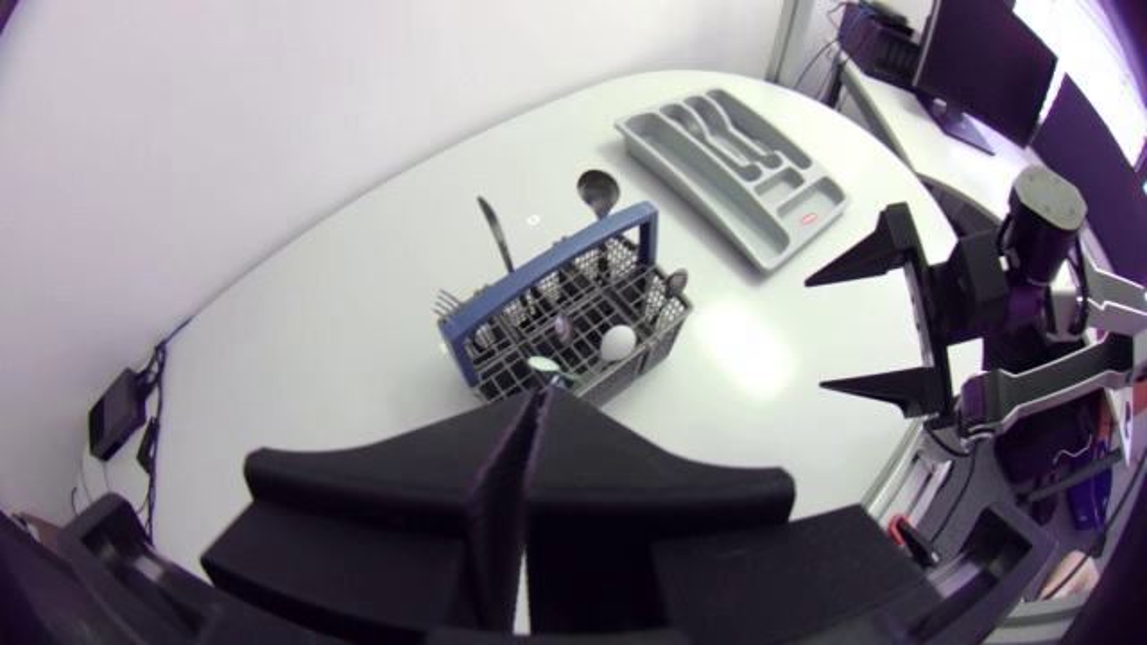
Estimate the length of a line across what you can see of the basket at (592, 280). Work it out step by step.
Real size ≈ 22.6 cm
Edges: (471, 390), (662, 272)
Apparent size = √((662 - 471)² + (390 - 272)²) = 225 px
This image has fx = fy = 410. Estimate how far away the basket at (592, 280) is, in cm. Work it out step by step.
Distance = focal length × real size / apparent size = 410 × 22.6 / 225 = 41.2 cm
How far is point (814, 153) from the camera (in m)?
0.680
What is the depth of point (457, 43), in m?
0.592
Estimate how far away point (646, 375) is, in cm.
47.7
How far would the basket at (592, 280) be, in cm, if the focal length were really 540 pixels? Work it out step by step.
Distance = focal length × real size / apparent size = 540 × 22.6 / 225 = 54.2 cm
